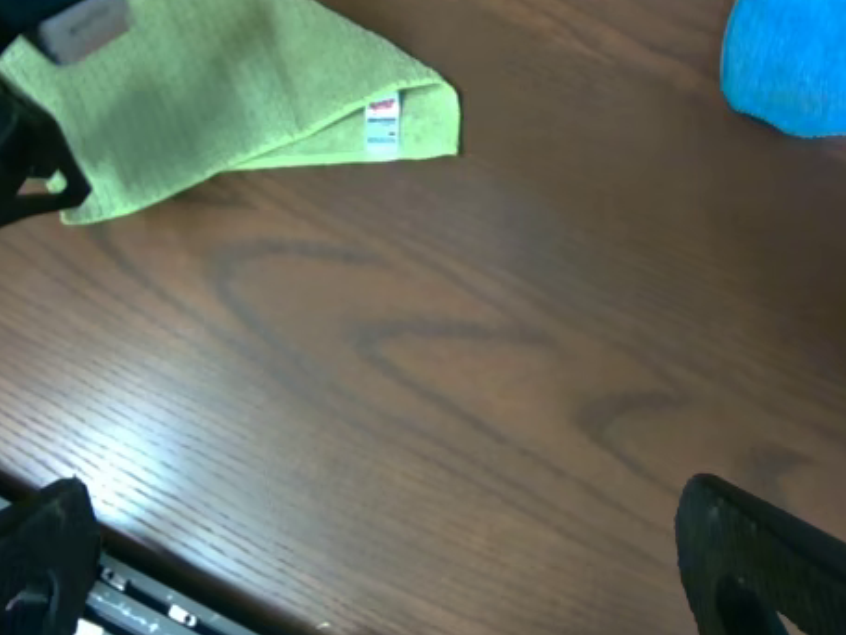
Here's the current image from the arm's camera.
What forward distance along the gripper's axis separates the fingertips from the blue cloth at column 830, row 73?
About 32.2 centimetres
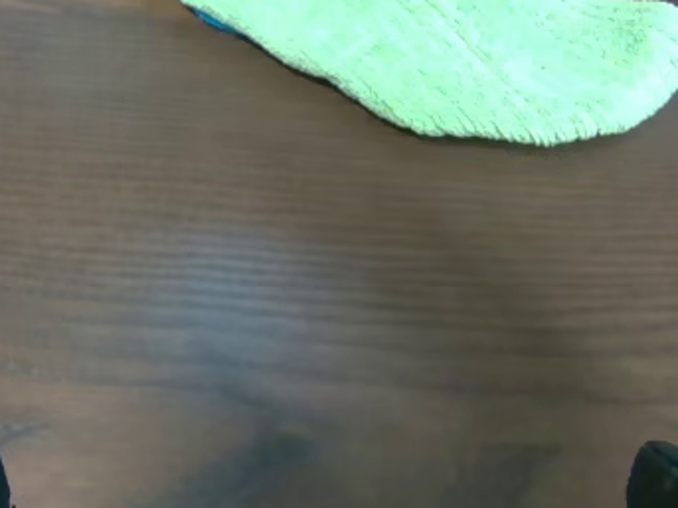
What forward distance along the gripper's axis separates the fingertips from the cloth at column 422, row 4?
About 21.2 centimetres
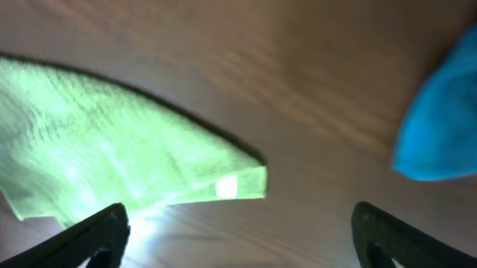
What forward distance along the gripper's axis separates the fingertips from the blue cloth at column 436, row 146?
About 19.2 centimetres
